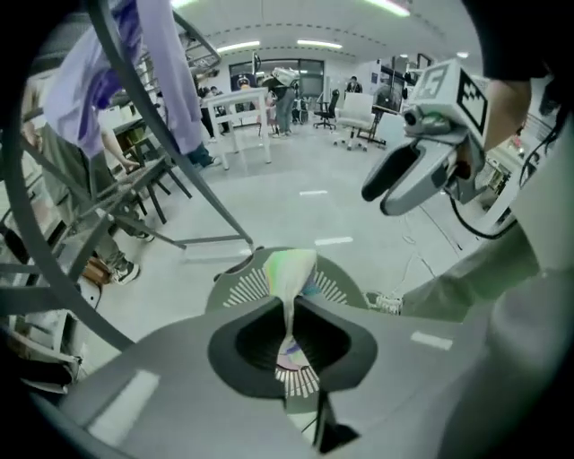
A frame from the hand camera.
the basket at pixel (x=235, y=291) depth value - 33 cm.
the spot at pixel (x=170, y=226) depth (from camera) - 85 cm.
depth at the spot at pixel (x=162, y=211) - 99 cm.
the spot at pixel (x=365, y=220) distance from viewpoint - 79 cm.
3D dist the spot at pixel (x=170, y=226) to the basket at pixel (x=235, y=291) - 93 cm.
farther of the spot at pixel (x=364, y=206) and the spot at pixel (x=307, y=160) - The spot at pixel (x=307, y=160).
the spot at pixel (x=311, y=171) distance from viewpoint - 125 cm.
